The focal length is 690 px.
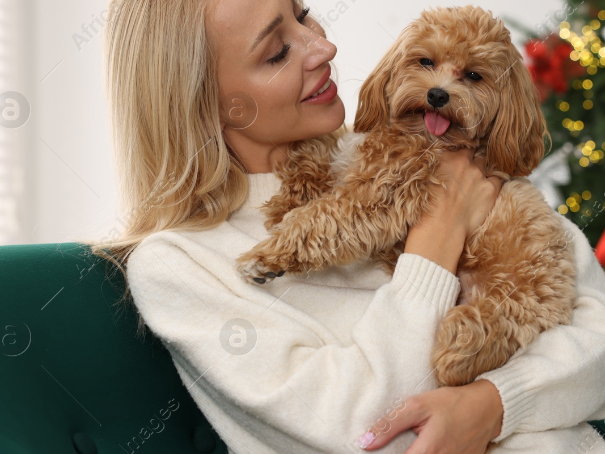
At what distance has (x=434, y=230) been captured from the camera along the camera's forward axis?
1649 millimetres

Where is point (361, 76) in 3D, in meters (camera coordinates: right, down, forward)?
(0.38, -0.96, 4.34)

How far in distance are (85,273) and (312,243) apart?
0.53m

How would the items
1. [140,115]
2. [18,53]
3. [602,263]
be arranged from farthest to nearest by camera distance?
[18,53]
[602,263]
[140,115]

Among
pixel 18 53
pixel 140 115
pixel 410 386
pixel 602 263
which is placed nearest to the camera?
pixel 410 386

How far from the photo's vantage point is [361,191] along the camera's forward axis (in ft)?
5.70

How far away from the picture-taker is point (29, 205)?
4291 mm

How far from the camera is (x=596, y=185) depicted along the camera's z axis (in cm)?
305

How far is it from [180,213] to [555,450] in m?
1.03

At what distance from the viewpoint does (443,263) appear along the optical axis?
161 cm

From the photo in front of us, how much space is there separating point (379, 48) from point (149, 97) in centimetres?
278

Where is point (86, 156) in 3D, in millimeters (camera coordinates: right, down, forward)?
(-1351, -440, 4417)

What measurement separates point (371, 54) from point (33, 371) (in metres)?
3.34

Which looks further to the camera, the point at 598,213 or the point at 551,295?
the point at 598,213

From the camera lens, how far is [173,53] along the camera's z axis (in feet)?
5.57

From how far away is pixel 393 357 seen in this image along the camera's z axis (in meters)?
1.43

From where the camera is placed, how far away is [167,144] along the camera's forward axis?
5.65ft

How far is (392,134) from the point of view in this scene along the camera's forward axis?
5.94 ft

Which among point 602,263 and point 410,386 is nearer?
point 410,386

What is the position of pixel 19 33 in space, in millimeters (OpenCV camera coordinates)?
(-1640, -1124, 4115)

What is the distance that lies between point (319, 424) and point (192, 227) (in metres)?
0.59

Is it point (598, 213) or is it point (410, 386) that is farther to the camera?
point (598, 213)

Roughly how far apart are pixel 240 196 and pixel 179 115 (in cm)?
25
